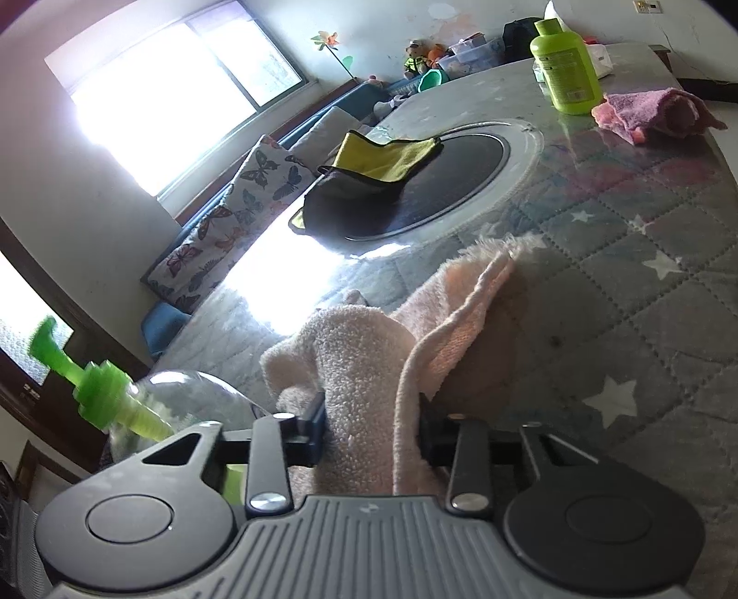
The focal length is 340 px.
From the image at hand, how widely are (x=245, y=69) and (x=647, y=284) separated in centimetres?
343.7

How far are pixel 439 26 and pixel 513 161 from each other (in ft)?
7.973

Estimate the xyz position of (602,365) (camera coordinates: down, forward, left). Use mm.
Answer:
(23, 133, -110)

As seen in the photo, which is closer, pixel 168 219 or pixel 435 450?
pixel 435 450

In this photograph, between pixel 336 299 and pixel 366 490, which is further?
pixel 336 299

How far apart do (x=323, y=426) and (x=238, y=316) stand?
0.348 m

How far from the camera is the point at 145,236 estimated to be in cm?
164.6

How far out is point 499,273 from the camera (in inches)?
7.09

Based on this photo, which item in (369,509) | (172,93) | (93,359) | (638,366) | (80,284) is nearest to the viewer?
(369,509)

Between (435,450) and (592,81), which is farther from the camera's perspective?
(592,81)

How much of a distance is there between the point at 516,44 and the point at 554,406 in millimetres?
2360

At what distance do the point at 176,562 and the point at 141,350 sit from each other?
2100 mm

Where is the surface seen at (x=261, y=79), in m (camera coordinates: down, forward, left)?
(-2.205, 2.504, 0.993)

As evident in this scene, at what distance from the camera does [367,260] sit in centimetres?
32.5

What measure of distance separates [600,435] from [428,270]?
0.177 m

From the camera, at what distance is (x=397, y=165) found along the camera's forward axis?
0.465 meters

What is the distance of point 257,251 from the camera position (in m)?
0.574

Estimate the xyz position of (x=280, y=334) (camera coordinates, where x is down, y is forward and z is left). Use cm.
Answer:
(1.7, 32.1, 8.4)

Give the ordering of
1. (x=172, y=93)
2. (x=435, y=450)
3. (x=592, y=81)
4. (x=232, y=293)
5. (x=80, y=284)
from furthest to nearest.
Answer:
(x=172, y=93)
(x=80, y=284)
(x=232, y=293)
(x=592, y=81)
(x=435, y=450)

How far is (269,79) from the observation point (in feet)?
8.350

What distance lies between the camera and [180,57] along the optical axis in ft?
6.533

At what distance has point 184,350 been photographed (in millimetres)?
464

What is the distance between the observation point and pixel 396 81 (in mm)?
2354
